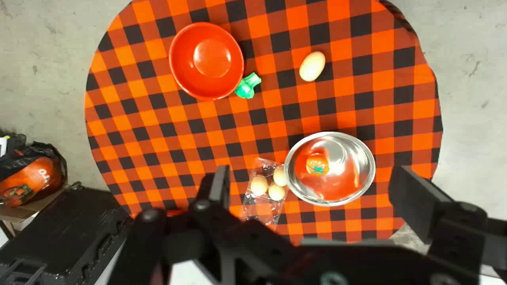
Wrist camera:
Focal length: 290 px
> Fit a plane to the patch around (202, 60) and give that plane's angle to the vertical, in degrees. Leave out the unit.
87
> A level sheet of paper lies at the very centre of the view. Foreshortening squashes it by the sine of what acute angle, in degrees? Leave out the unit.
61
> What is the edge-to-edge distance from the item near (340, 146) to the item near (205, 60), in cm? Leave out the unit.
18.5
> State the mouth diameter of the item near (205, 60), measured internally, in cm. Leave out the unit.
14.7
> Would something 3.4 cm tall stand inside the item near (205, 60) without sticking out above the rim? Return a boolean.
True
